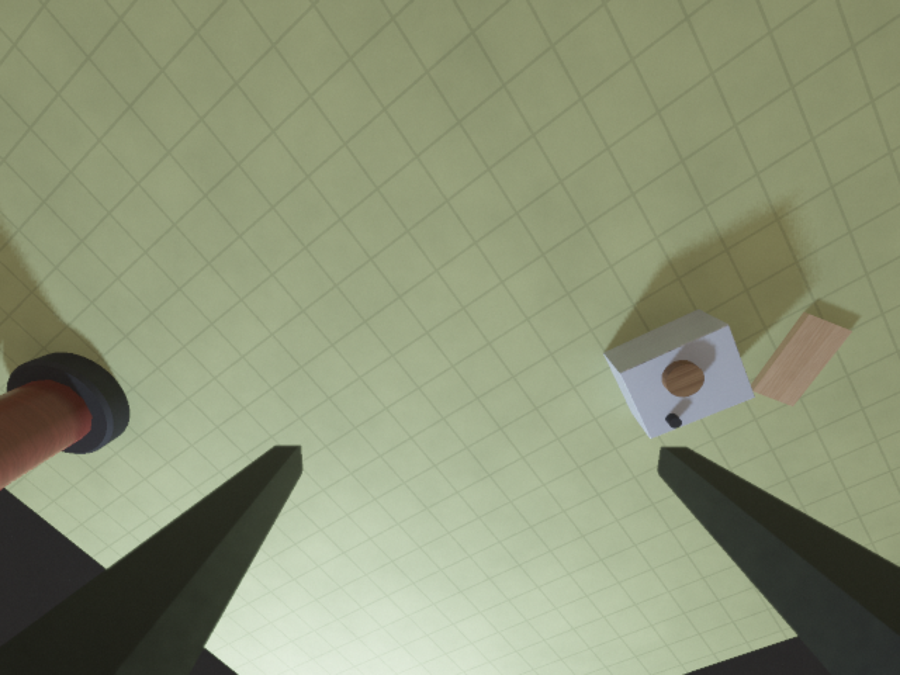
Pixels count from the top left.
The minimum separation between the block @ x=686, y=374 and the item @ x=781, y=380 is 1 in.
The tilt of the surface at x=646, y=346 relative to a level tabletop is 90 deg.
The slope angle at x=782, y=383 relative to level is 0 deg.
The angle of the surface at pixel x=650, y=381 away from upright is 90 deg.
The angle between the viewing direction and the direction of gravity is 20 deg.
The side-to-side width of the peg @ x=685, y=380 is 1 in.
